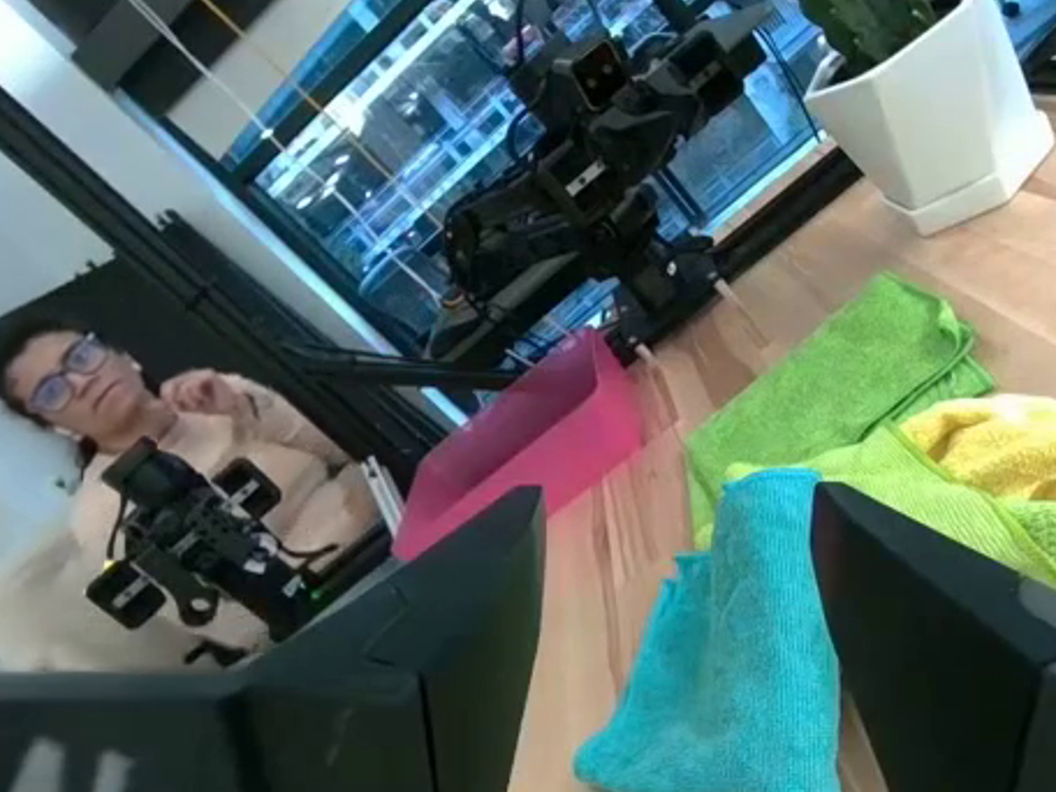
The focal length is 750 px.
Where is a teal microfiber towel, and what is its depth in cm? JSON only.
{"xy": [723, 730], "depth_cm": 33.0}
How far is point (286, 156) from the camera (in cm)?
253.8
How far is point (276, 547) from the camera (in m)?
0.869
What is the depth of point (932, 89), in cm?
48.3
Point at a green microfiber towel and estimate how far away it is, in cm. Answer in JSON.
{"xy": [883, 362], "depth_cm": 46.4}
